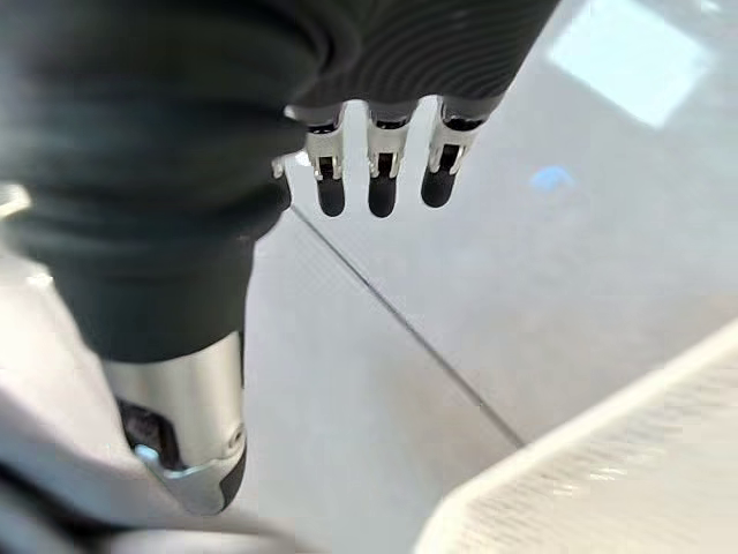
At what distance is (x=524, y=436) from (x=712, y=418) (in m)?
0.274

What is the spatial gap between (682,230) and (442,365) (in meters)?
0.327

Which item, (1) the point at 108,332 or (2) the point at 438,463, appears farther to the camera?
(2) the point at 438,463

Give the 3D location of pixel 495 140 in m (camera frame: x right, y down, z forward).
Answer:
(0.191, -0.204, 0.484)

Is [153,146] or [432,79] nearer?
[153,146]

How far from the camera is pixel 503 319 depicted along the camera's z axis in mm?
505

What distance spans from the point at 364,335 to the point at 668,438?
415mm

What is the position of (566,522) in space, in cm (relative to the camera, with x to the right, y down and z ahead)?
(17.7, 18.8, 29.8)

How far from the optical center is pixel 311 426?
0.697 meters

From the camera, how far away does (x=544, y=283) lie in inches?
18.67

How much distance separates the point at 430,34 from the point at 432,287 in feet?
1.654

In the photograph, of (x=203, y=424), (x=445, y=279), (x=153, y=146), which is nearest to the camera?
(x=153, y=146)

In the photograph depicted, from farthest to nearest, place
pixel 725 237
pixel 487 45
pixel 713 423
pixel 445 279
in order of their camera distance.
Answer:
pixel 445 279, pixel 725 237, pixel 713 423, pixel 487 45

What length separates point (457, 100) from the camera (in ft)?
0.302

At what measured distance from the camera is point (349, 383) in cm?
64.5

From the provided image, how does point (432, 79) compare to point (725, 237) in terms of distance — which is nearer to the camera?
point (432, 79)

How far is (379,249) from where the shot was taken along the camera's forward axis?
1.941 feet

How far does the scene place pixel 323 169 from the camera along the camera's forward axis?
0.718 feet

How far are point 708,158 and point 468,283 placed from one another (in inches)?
11.15

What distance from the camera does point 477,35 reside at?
67 millimetres

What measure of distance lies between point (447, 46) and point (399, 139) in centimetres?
10.2

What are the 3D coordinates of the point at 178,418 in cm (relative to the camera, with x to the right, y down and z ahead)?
(-4.8, 3.4, 10.0)

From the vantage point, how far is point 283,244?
694 mm
